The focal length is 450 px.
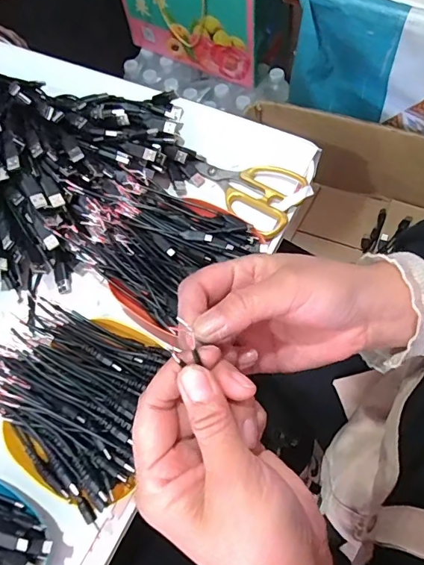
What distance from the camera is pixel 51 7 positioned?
0.827m

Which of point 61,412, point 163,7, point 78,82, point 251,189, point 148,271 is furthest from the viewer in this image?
point 163,7

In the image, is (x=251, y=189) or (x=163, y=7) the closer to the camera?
(x=251, y=189)

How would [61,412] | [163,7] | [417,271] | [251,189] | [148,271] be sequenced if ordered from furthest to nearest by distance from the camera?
[163,7] → [251,189] → [148,271] → [61,412] → [417,271]

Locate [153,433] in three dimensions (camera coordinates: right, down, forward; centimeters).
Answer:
(-2.8, 7.2, 22.1)

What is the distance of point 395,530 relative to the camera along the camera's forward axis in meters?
0.266

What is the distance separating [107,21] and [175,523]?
3.292 feet

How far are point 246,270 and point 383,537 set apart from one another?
0.601ft

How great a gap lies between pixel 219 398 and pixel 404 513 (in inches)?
5.73

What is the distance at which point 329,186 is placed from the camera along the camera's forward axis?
0.908m

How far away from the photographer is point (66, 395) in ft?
1.218

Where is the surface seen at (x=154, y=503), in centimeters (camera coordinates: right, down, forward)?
(-2.6, 10.1, 21.1)

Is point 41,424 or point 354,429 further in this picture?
point 354,429

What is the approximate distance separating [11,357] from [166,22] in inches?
32.52

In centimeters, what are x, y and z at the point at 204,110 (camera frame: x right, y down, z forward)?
(-0.8, -21.6, 56.0)

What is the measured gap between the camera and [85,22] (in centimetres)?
89.8

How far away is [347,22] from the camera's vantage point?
623 millimetres

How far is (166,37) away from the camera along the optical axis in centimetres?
99.0

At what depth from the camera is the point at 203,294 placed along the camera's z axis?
0.262 meters

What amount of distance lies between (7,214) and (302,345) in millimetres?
348

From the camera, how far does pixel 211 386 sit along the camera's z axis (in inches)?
8.79

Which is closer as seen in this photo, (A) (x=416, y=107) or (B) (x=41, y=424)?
(B) (x=41, y=424)
